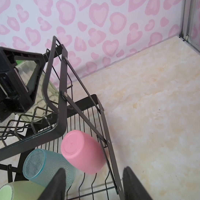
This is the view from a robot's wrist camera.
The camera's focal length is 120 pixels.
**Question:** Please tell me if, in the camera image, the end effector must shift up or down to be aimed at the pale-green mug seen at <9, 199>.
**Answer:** Down.

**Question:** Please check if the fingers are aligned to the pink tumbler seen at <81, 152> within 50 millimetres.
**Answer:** Nope.

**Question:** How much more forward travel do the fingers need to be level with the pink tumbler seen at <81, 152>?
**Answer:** Approx. 116 millimetres.

